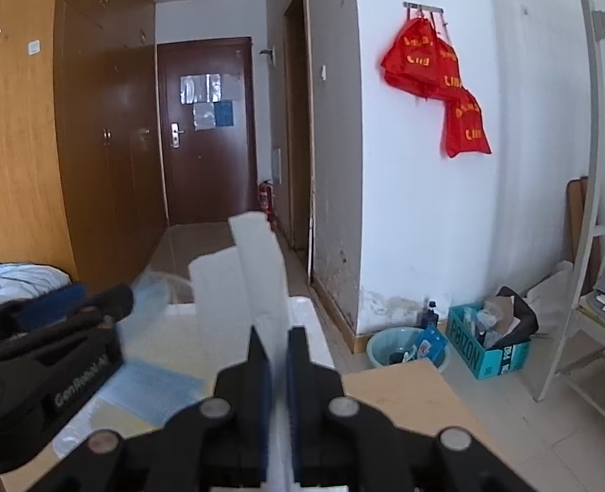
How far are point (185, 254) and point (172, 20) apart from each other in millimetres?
2512

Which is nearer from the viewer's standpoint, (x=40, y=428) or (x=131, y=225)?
(x=40, y=428)

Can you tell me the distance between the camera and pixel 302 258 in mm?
2792

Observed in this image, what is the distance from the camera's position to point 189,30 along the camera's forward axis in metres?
3.237

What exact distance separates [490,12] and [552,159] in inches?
33.11

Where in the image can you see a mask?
(151, 388)

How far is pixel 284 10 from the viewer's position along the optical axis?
2.436m

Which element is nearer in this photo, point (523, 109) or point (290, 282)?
point (523, 109)

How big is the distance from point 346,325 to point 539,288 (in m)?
1.044

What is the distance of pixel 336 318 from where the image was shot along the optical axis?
190.0cm

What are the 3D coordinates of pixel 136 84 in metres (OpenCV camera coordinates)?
(-1.338, -1.331, 2.553)

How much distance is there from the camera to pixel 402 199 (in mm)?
1485

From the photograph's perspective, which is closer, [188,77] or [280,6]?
[280,6]

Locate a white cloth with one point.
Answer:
(258, 272)

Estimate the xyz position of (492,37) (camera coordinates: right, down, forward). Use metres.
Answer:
(0.914, -0.968, 1.335)

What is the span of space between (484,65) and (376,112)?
2.058ft

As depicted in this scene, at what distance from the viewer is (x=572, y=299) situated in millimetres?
1061

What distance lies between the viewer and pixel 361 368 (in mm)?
1577

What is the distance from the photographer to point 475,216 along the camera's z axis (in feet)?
5.235
